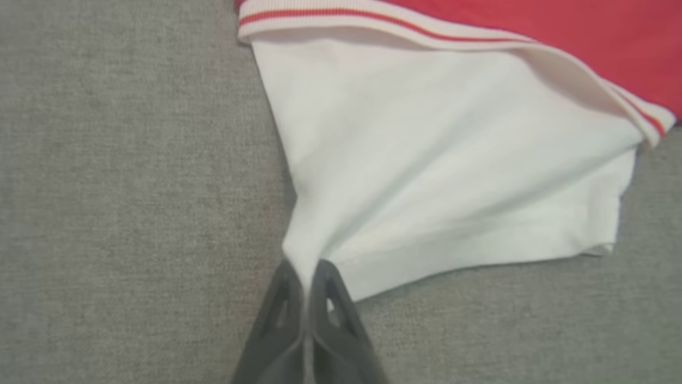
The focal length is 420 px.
[request] quick q: the spot at (x=199, y=352) farther from cam than the spot at (x=96, y=55)? Return a boolean.
[reply] False
[request] How much distance separates the camera from the spot at (x=665, y=206) in m? No need to be exact. Digits only.
[reply] 0.16
[request] Measured from the camera, is the spot at (x=272, y=377) farther than the spot at (x=440, y=301)? Return a boolean.
[reply] False
[request] What depth does the camera see the spot at (x=35, y=368) at in m? No need to be exact. Digits only.
[reply] 0.10
[request] the depth at the spot at (x=395, y=332) in m? No need to be exact. Digits only.
[reply] 0.12
